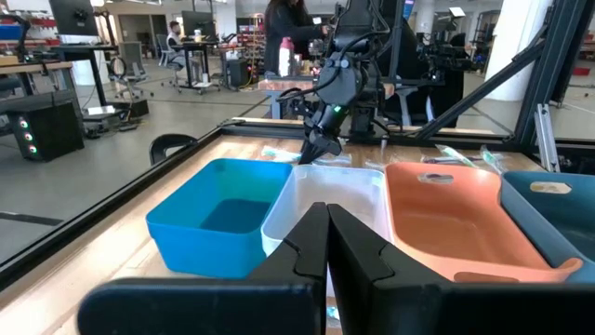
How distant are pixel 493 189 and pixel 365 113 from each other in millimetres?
403

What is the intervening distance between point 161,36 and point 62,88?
5.438ft

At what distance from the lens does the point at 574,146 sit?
0.718 meters

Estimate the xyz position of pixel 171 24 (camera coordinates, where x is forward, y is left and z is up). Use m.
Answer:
(4.367, 1.871, 2.141)

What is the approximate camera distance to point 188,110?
4084 millimetres

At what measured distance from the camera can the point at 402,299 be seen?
0.047 meters

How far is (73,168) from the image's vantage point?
2.676 m

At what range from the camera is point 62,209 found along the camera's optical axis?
2.048 meters

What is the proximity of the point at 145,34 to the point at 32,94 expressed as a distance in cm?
198.1

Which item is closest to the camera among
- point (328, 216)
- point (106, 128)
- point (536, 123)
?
point (328, 216)

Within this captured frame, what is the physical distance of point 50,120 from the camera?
2828mm

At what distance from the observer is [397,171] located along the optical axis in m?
0.406

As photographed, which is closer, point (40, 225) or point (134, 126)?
point (40, 225)

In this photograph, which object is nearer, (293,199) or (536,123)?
(293,199)

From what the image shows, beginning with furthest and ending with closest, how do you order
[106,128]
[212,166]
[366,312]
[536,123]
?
[106,128]
[536,123]
[212,166]
[366,312]

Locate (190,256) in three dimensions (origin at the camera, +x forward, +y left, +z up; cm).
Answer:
(31.9, 11.6, -9.0)

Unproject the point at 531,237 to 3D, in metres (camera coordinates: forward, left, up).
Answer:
(0.291, -0.226, -0.065)

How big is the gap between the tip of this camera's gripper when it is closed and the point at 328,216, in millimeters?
18

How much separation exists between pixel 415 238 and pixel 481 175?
0.116m

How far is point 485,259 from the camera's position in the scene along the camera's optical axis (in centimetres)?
33.9

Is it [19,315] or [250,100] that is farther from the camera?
[250,100]

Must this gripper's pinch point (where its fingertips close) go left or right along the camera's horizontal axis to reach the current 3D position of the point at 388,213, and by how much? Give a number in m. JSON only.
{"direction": "right", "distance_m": 0.076}

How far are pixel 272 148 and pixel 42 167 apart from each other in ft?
9.953

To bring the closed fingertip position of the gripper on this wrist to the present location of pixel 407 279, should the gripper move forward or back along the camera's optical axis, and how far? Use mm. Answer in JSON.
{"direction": "back", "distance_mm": 52}

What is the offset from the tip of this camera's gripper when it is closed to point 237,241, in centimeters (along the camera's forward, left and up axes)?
(18.6, 7.1, -4.9)

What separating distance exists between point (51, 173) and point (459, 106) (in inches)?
124.61

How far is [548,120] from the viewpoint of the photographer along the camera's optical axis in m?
0.652
